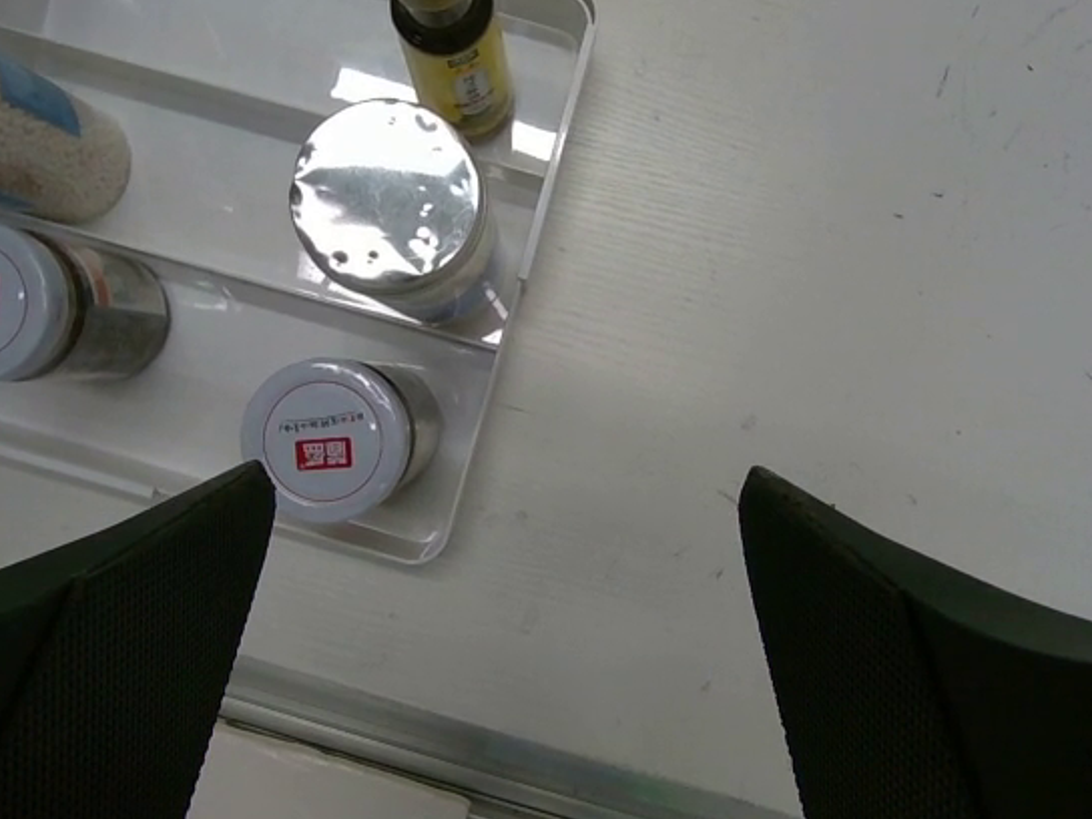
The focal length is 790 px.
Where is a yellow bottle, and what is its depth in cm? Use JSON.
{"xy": [444, 9], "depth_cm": 25.4}
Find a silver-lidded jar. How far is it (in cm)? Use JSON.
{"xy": [396, 225], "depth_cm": 23.2}
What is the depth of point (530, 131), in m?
0.382
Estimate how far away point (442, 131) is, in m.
0.232
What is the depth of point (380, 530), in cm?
38.5
